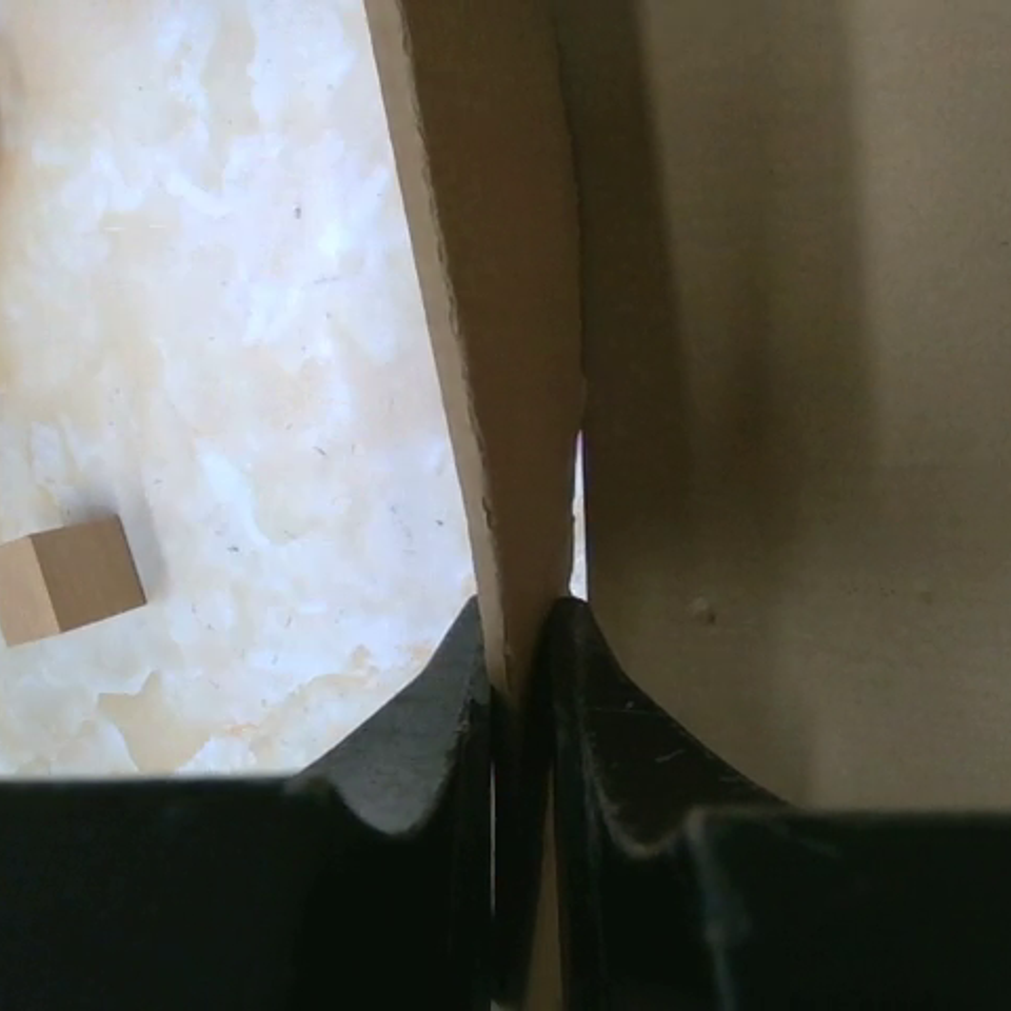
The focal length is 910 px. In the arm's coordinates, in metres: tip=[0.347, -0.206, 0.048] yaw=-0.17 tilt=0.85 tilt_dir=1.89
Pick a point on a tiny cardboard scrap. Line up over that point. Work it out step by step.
Tiny cardboard scrap: pixel (62, 578)
Spot straight below the gripper: (595, 590)
Gap right in the image ~ -0.132 m
Gap up in the image ~ -0.009 m
Image right, in the arm's axes = (cos(yaw), sin(yaw)) = (cos(-0.17), sin(-0.17)) = (0.986, -0.169)
Image up, in the arm's axes = (-sin(yaw), cos(yaw)) = (0.169, 0.986)
Move = gap right * image right + gap up * image up = -0.132 * (0.986, -0.169) + (-0.009) * (0.169, 0.986) = (-0.132, 0.013) m
Target = tip + move = (0.347, -0.206) + (-0.132, 0.013) = (0.215, -0.193) m
Length of the move = sqrt((-0.132)**2 + 0.013**2) = 0.133 m
Lined up before moving (within 0.02 m)? 0.133 >= 0.02, so no
